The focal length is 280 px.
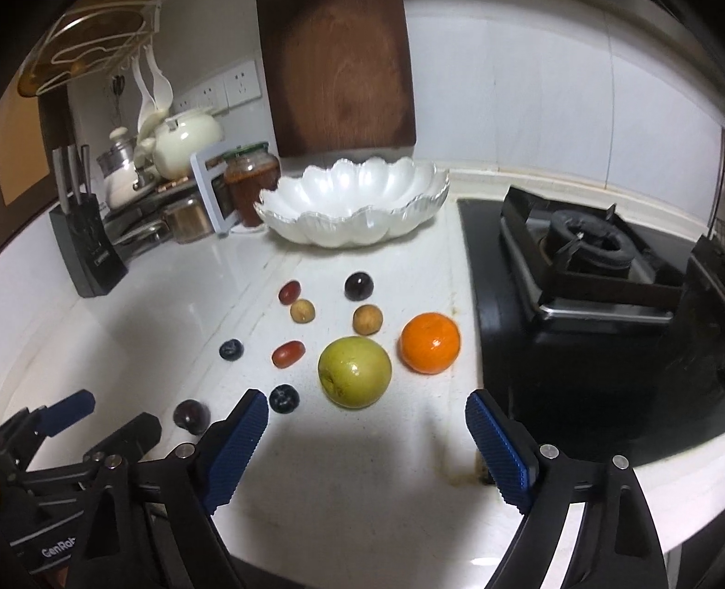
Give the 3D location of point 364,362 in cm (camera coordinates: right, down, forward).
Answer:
(0.1, 4.1, 16.9)

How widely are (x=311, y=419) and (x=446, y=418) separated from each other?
3.70 inches

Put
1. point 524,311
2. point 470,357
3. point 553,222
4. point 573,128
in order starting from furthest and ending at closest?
point 573,128 → point 553,222 → point 524,311 → point 470,357

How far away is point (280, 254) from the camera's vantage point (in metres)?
0.386

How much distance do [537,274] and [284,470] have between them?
0.259 m

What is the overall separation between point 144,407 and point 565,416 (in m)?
0.358

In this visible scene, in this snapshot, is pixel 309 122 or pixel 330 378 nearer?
pixel 330 378

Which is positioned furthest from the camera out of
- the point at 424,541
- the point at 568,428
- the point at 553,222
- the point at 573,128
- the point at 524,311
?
the point at 573,128

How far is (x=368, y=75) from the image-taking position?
1.245ft

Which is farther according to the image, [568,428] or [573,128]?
[573,128]

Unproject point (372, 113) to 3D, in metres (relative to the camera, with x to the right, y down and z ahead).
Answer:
(0.015, -0.317, 0.425)

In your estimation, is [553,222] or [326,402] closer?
[326,402]

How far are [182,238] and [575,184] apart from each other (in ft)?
2.632

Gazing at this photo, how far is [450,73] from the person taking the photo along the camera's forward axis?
368mm

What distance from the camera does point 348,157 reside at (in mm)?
515

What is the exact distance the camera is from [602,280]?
0.612 feet

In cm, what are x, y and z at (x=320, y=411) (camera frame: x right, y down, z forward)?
(-3.0, 8.3, 19.0)

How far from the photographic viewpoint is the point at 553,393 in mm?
163

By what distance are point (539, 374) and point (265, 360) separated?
0.741 feet

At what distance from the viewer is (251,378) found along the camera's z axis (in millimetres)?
221

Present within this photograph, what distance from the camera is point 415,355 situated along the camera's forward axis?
192 millimetres

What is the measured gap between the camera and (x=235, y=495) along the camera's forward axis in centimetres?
14.0

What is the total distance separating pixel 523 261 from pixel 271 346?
10.52 inches
